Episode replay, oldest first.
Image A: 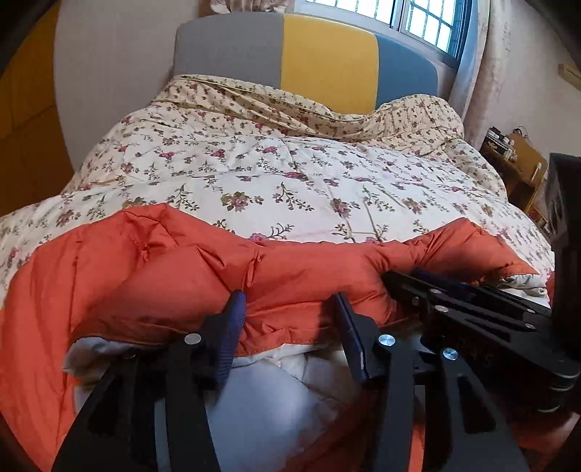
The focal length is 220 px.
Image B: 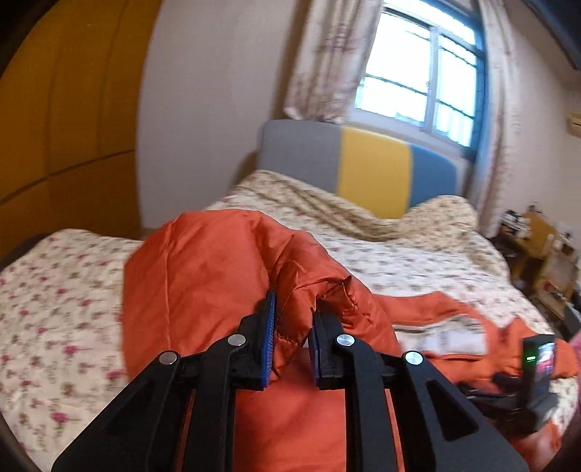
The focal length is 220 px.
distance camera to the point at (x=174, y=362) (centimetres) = 6.1
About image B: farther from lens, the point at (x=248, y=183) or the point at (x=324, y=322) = point at (x=248, y=183)
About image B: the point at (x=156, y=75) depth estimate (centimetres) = 96.0
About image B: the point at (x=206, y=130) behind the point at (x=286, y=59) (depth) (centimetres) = 21.7
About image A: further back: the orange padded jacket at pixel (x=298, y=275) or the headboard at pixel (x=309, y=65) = headboard
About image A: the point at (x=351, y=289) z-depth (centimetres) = 12.2
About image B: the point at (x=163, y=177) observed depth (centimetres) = 131.2
